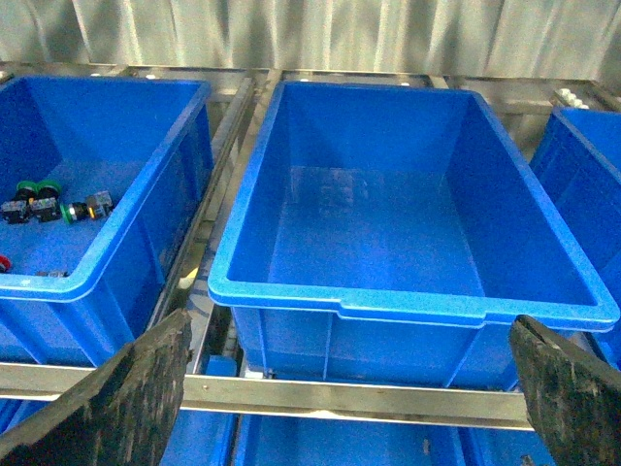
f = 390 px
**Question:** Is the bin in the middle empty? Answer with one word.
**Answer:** Yes

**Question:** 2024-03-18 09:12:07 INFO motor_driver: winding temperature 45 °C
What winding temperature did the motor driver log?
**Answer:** The motor driver logged a winding temperature of 45 °C.

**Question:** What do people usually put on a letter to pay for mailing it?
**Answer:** A postage stamp

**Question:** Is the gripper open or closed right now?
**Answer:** Open, fingers wide apart

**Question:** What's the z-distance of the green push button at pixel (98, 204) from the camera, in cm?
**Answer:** 64.5

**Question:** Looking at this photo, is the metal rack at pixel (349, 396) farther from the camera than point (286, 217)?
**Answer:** no

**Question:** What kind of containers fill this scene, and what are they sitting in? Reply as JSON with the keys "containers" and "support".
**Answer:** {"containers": "blue plastic bins", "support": "metal frame"}

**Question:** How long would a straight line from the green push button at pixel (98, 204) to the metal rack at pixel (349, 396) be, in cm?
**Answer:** 51.2

